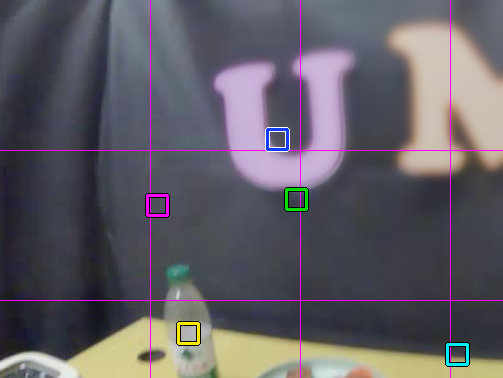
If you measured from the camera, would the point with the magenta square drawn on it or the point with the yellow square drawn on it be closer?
the point with the yellow square drawn on it

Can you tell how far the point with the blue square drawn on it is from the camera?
83.0 centimetres

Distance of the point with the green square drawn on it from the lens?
81.6 centimetres

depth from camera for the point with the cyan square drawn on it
65.8 centimetres

